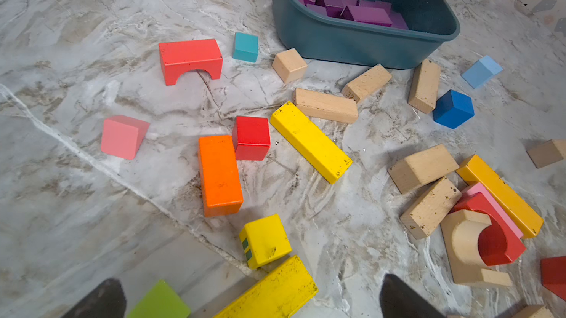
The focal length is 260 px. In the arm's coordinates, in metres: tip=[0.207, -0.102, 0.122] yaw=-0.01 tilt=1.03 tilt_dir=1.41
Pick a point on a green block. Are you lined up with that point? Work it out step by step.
Green block: pixel (161, 312)
Spot straight below the gripper: (217, 297)
Error right in the image ≈ -0.038 m
Error up in the image ≈ -0.008 m
Image right, in the arm's axes = (cos(yaw), sin(yaw)) = (cos(-0.01), sin(-0.01)) = (1.000, -0.010)
Image up, in the arm's axes = (-sin(yaw), cos(yaw)) = (0.010, 1.000)
Move = error right * image right + error up * image up = -0.038 * (1.000, -0.010) + (-0.008) * (0.010, 1.000) = (-0.038, -0.008) m
Target = tip + move = (0.207, -0.102) + (-0.038, -0.008) = (0.169, -0.110) m
Length of the move = sqrt((-0.038)^2 + (-0.008)^2) = 0.039 m
Lined up (within 0.02 m)? 0.039 >= 0.02, so no
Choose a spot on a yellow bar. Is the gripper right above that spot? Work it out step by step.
Yellow bar: pixel (253, 317)
Spot straight below the gripper: (217, 297)
Error right in the image ≈ 0.022 m
Error up in the image ≈ -0.011 m
Image right, in the arm's axes = (cos(yaw), sin(yaw)) = (cos(-0.01), sin(-0.01)) = (1.000, -0.010)
Image up, in the arm's axes = (-sin(yaw), cos(yaw)) = (0.010, 1.000)
Move = error right * image right + error up * image up = 0.022 * (1.000, -0.010) + (-0.011) * (0.010, 1.000) = (0.022, -0.011) m
Target = tip + move = (0.207, -0.102) + (0.022, -0.011) = (0.229, -0.113) m
Length of the move = sqrt(0.022^2 + (-0.011)^2) = 0.025 m
Lined up (within 0.02 m)? 0.025 >= 0.02, so no
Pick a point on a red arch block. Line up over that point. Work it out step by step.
Red arch block: pixel (189, 55)
Spot straight below the gripper: (217, 297)
Error right in the image ≈ -0.044 m
Error up in the image ≈ 0.191 m
Image right, in the arm's axes = (cos(yaw), sin(yaw)) = (cos(-0.01), sin(-0.01)) = (1.000, -0.010)
Image up, in the arm's axes = (-sin(yaw), cos(yaw)) = (0.010, 1.000)
Move = error right * image right + error up * image up = -0.044 * (1.000, -0.010) + 0.191 * (0.010, 1.000) = (-0.042, 0.191) m
Target = tip + move = (0.207, -0.102) + (-0.042, 0.191) = (0.165, 0.089) m
Length of the move = sqrt((-0.042)^2 + 0.191^2) = 0.196 m
Lined up before moving (within 0.02 m)? 0.196 >= 0.02, so no
